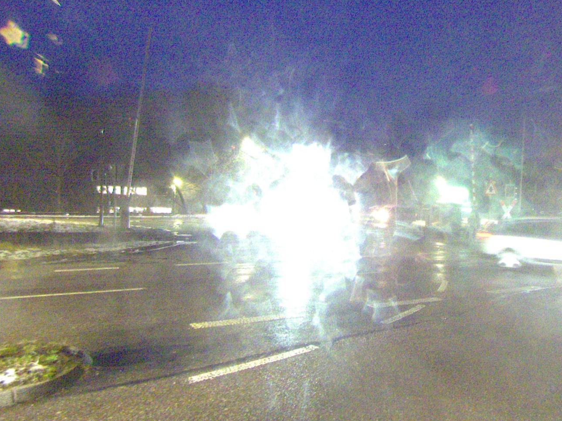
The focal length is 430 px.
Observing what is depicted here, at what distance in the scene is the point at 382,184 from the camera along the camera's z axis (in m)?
68.7

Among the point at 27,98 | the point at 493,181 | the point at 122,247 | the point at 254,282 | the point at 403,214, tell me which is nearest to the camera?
the point at 254,282

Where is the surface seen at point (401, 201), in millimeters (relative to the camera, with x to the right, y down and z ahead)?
(15947, -1127, 55599)

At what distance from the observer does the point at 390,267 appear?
11.5 meters

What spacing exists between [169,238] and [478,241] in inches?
466

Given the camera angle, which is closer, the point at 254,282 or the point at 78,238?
the point at 254,282

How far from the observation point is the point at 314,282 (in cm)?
898

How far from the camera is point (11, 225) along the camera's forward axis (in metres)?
23.7

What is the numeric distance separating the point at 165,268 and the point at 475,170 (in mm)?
16736

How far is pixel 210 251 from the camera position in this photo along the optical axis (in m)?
14.4

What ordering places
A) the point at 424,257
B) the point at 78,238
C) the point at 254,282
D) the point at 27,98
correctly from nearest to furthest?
the point at 254,282 → the point at 424,257 → the point at 78,238 → the point at 27,98

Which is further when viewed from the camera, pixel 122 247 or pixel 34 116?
pixel 34 116

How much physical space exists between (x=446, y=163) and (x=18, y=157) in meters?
40.3

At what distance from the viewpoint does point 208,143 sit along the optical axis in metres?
53.1

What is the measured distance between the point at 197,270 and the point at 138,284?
1998mm

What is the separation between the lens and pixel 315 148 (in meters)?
56.8

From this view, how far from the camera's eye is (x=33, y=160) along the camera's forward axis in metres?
45.1

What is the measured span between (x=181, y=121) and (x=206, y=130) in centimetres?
348

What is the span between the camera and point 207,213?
156 ft

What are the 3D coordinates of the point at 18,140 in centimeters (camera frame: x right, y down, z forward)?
(-2459, -627, 4146)

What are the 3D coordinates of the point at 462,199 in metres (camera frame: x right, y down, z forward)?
(9.31, -0.57, 21.40)

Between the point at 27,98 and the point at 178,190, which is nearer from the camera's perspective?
the point at 27,98

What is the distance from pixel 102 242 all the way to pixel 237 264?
709 centimetres
